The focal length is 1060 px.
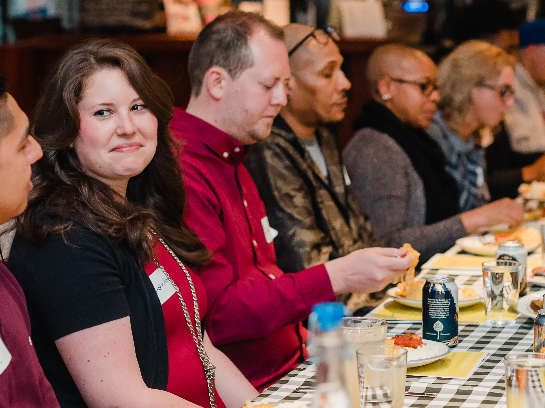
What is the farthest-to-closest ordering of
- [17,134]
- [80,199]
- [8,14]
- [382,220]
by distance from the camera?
[8,14], [382,220], [80,199], [17,134]

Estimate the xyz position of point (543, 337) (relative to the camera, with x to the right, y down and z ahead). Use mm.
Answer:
(458, 226, 1780)

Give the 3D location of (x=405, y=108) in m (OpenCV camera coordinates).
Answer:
(0.52, -0.37, 4.11)

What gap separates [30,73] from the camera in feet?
24.1

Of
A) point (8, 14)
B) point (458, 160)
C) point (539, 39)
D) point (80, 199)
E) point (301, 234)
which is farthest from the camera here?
point (8, 14)

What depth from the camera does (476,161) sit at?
4.65m

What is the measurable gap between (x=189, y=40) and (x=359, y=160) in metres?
2.75

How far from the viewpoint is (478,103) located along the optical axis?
4542 millimetres

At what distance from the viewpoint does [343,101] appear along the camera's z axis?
11.8 feet

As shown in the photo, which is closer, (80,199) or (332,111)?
(80,199)

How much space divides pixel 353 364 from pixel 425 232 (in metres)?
2.07

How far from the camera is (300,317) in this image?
2.57 metres

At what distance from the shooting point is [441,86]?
4.64 meters

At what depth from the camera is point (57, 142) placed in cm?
213

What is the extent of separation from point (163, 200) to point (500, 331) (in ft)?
2.62

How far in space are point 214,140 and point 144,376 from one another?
85 centimetres

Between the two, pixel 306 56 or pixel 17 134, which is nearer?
pixel 17 134

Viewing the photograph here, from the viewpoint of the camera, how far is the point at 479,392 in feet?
5.99

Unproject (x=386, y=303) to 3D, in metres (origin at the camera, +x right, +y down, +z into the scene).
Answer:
(0.28, 0.24, 2.57)

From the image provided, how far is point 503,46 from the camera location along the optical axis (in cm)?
636

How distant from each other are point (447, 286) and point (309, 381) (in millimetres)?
379

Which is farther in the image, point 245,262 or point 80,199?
point 245,262

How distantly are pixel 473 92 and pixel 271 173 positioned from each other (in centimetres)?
161
